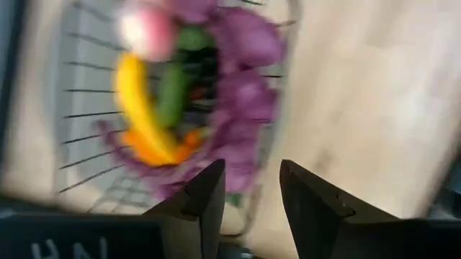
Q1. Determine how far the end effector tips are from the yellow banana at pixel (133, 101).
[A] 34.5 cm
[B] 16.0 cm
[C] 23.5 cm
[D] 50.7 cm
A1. [C]

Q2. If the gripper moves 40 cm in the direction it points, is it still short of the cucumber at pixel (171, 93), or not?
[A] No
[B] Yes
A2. [A]

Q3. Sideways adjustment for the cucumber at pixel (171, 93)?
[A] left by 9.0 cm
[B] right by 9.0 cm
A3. [A]

